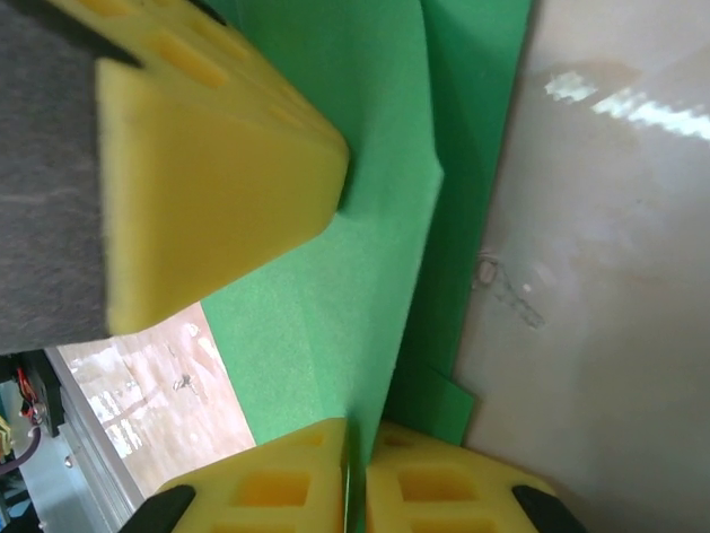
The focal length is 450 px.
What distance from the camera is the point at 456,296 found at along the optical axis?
7.0 centimetres

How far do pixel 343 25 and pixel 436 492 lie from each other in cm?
7.7

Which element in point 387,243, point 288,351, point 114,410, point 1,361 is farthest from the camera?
point 1,361

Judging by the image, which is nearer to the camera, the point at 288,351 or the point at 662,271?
the point at 662,271

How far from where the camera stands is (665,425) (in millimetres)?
55

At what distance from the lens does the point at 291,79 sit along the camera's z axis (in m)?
0.085

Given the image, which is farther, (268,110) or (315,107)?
(315,107)

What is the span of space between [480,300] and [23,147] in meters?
0.060

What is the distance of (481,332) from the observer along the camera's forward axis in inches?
2.79

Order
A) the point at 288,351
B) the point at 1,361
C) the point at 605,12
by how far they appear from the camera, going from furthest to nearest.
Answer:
the point at 1,361
the point at 288,351
the point at 605,12

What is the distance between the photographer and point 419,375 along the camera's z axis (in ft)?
0.259

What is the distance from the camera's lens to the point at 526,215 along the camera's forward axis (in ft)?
0.204

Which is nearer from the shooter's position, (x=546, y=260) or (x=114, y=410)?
(x=546, y=260)

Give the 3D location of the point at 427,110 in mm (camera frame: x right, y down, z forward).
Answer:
(10, -23, 64)

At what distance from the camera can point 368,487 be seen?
0.064m

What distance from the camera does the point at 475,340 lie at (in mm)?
72

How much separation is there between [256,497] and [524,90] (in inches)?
2.84

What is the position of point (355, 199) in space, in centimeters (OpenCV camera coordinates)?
(0.0, -1.2, 7.9)

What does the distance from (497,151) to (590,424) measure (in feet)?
0.132

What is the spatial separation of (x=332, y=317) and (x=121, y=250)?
5.0cm

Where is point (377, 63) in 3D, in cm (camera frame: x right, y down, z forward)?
(0.4, -3.2, 6.9)

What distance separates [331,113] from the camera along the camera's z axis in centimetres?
7.9

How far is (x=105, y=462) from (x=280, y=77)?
301 mm
